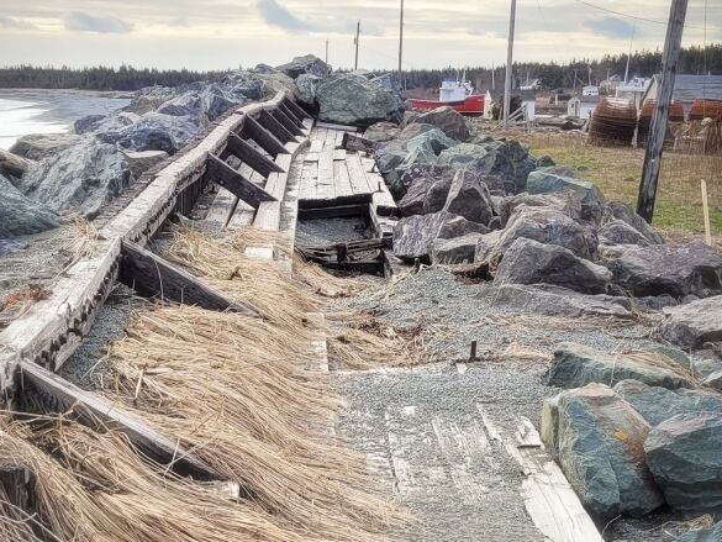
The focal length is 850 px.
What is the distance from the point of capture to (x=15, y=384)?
3065 millimetres

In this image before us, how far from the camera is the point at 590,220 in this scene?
31.4 feet

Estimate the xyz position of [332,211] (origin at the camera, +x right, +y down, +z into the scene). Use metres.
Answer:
(-0.35, -0.73, 10.36)

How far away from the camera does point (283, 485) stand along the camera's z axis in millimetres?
3231

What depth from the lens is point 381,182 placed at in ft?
37.0

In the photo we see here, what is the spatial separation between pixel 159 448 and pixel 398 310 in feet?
10.1

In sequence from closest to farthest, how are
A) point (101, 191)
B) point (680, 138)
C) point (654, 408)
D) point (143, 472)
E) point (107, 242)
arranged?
point (143, 472) < point (654, 408) < point (107, 242) < point (101, 191) < point (680, 138)

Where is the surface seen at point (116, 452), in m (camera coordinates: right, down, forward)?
(-0.88, 0.65, 2.99)

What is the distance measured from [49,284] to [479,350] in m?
2.44

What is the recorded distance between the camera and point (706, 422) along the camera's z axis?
3.48 meters

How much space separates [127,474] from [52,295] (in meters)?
1.31

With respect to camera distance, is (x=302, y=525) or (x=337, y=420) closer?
(x=302, y=525)

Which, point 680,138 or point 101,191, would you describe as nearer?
point 101,191

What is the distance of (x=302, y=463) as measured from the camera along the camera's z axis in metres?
3.54

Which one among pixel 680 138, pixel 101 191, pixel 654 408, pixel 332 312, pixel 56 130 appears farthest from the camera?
pixel 680 138

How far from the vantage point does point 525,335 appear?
5322 millimetres

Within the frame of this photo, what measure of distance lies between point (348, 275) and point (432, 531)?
16.5 ft

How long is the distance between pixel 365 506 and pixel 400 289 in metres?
3.35

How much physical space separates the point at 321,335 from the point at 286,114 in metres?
13.2

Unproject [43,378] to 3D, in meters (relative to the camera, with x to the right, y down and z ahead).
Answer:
(-1.18, 0.40, 3.10)

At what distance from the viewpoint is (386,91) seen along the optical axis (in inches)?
808

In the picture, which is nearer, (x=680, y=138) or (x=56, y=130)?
(x=56, y=130)

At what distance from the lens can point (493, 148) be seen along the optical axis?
45.2 feet
